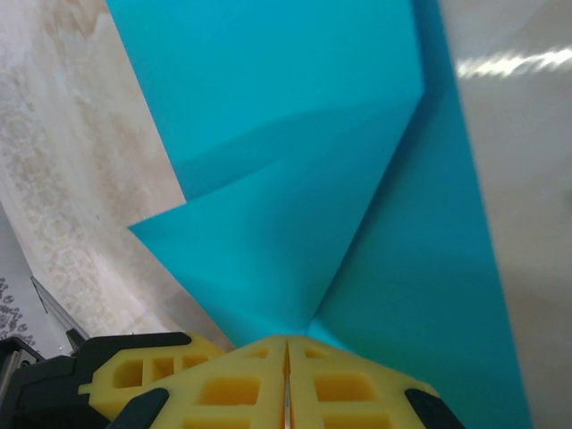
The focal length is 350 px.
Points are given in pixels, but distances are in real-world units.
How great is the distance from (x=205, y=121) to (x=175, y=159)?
0.026 m

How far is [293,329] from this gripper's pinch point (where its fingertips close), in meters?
0.009

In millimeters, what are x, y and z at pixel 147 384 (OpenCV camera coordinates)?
(-48, 58, 121)

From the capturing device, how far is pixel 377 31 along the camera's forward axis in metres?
0.061

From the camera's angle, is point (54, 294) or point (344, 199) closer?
point (344, 199)

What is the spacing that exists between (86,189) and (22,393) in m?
0.125

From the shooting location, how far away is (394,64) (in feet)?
0.201

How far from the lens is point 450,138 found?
0.195 ft

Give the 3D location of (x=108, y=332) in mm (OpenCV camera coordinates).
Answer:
(-158, 101, 309)

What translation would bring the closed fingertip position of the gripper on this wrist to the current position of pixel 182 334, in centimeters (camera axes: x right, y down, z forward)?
(-4.3, 1.2, 5.0)

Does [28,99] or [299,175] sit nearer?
[299,175]

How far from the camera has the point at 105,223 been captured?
204 mm

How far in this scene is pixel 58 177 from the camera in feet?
0.794

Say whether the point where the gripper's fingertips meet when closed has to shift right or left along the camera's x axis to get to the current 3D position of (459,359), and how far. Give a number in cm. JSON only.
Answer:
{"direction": "right", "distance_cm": 3.6}

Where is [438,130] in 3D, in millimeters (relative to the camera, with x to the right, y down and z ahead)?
(26, -15, 60)

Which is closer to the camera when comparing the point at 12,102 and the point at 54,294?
the point at 12,102

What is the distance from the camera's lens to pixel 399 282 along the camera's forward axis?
7.7 cm

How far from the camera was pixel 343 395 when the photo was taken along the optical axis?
0.235ft

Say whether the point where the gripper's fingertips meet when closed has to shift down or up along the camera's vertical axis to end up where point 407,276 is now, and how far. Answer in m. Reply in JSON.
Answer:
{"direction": "up", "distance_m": 0.023}

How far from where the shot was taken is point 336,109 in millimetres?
73

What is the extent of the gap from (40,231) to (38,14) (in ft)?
0.896

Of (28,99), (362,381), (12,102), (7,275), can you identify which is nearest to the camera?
(362,381)

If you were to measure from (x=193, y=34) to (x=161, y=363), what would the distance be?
0.366 feet

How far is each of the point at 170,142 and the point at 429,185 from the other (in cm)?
9.1

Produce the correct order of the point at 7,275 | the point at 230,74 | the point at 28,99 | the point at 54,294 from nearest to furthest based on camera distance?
the point at 230,74
the point at 28,99
the point at 54,294
the point at 7,275

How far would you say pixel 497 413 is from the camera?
0.236 ft
